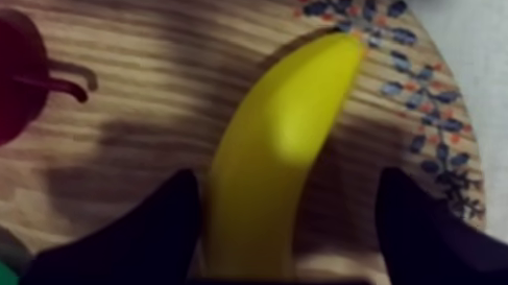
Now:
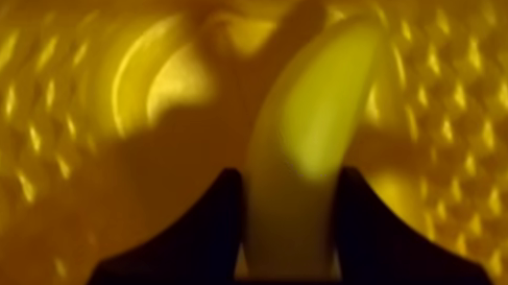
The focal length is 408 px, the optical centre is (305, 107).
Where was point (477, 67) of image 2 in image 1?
out of view
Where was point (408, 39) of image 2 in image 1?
out of view
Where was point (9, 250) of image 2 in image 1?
out of view
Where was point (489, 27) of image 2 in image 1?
out of view
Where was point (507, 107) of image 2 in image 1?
out of view
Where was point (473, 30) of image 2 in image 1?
out of view
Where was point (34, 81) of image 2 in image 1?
out of view
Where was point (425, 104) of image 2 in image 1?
out of view
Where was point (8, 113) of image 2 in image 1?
out of view
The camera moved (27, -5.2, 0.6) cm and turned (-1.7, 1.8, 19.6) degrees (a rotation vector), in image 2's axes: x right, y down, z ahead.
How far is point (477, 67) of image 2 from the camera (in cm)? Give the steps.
In image 1: out of view, so can't triangulate
Depth by eye ≈ 13.7 cm
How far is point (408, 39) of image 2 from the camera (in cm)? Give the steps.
In image 1: out of view, so can't triangulate
Depth by eye ≈ 16.4 cm
